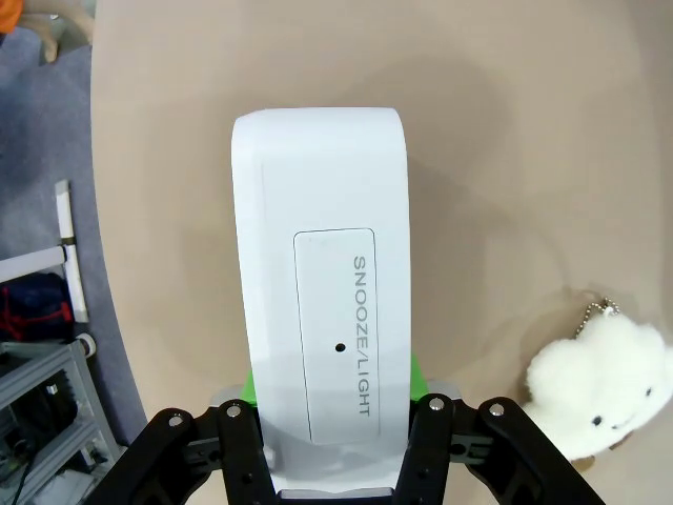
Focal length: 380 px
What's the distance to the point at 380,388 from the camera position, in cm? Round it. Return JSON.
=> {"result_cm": 10}
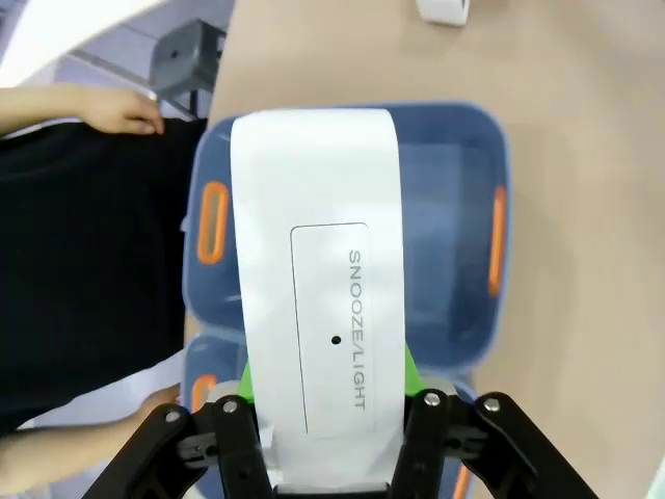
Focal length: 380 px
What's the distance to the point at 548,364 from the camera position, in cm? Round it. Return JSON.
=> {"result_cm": 31}
